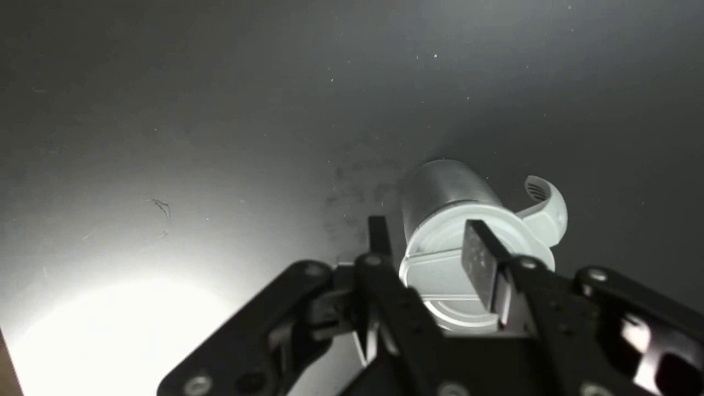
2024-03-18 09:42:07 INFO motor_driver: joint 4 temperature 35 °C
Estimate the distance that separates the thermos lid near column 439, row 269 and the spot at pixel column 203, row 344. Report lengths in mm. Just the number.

184

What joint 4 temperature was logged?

The logged temperature of joint 4 was 35 °C.

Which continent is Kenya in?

Kenya is in Africa.

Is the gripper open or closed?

The gripper is open.

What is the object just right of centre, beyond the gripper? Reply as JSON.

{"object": "metallic cup with a pale lid and curved handle"}

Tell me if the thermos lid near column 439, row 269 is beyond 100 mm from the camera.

Yes

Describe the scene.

A black robotic gripper reaches in from the bottom of the picture over a dark, slightly speckled surface. Between and beneath its fingers is a metallic cup with a pale lid and a curved handle. A bright patch of light glares on the surface at the lower left.

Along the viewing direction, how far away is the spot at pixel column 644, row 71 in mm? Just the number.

432

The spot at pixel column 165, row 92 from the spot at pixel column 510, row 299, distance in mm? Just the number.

501

